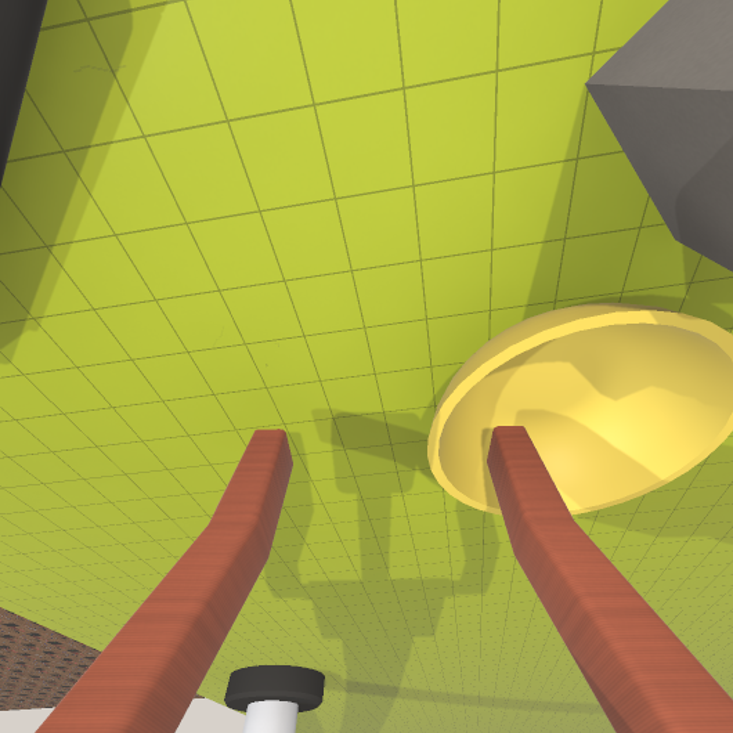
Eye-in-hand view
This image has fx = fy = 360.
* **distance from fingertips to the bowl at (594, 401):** 0.069 meters
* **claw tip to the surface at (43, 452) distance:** 0.132 meters
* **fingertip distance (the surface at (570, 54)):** 0.103 meters
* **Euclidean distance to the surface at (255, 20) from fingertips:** 0.104 meters
